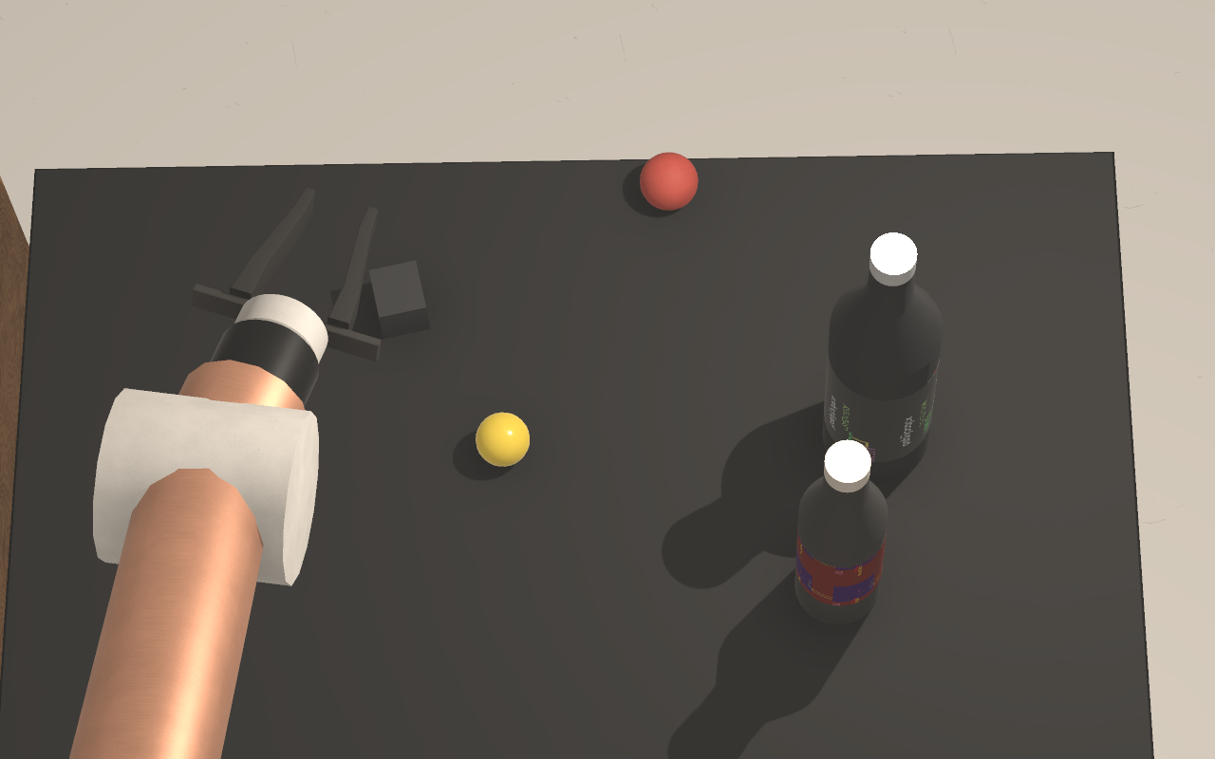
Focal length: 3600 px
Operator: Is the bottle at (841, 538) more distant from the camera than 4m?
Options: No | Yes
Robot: No
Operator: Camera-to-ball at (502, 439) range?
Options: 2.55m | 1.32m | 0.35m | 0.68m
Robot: 2.55m
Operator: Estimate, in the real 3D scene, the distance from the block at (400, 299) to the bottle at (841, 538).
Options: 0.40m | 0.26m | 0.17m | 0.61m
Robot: 0.40m
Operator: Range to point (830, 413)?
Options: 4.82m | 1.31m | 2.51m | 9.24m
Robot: 2.51m
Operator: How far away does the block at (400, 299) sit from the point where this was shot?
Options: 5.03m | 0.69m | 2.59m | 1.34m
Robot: 2.59m
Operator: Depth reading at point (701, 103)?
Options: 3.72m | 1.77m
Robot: 3.72m
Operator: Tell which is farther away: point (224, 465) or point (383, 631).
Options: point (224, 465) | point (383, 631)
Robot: point (383, 631)
